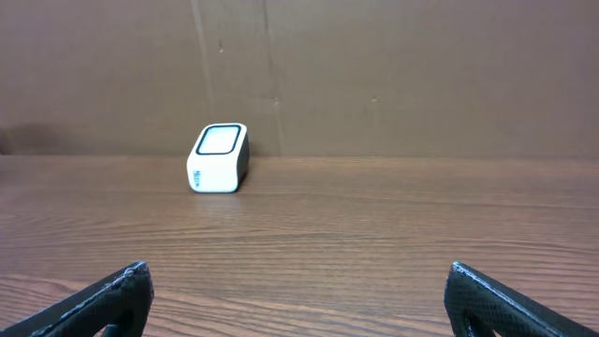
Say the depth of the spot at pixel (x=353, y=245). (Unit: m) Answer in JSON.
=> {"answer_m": 0.383}
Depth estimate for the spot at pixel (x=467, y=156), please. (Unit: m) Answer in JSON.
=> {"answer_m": 0.585}
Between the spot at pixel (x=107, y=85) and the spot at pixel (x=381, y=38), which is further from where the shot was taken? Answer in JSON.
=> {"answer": "spot at pixel (x=107, y=85)"}
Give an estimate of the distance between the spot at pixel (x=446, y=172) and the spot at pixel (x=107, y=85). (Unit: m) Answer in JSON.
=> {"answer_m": 0.744}
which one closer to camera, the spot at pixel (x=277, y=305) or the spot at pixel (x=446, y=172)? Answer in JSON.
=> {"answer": "spot at pixel (x=277, y=305)"}
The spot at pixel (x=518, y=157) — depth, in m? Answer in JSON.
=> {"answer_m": 0.568}
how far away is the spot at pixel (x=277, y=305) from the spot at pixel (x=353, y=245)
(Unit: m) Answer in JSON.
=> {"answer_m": 0.125}
